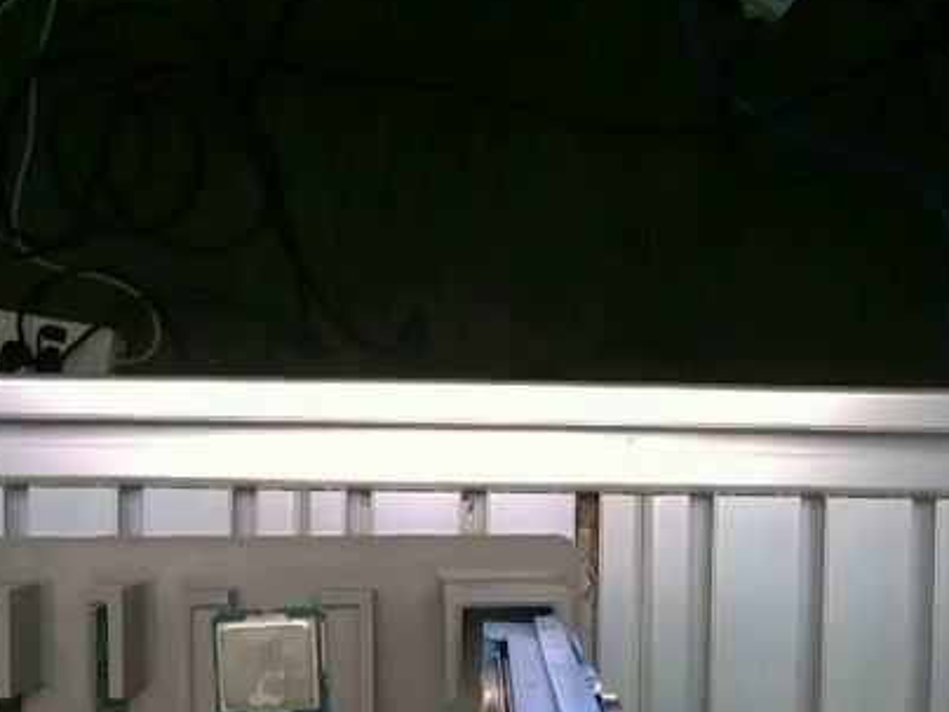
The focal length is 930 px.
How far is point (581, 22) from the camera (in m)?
1.152
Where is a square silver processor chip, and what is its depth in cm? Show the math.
Pixel: (271, 666)
Edges: (217, 667), (323, 664)
Apparent span = √((323 − 217)² + (667 − 664)²) = 106 px
Actual span ≈ 3.5 cm
Distance = focal length × actual span / apparent span = 930 × 3.5 / 106 = 30.7 cm
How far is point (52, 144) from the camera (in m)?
1.144
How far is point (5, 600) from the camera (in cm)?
29.3
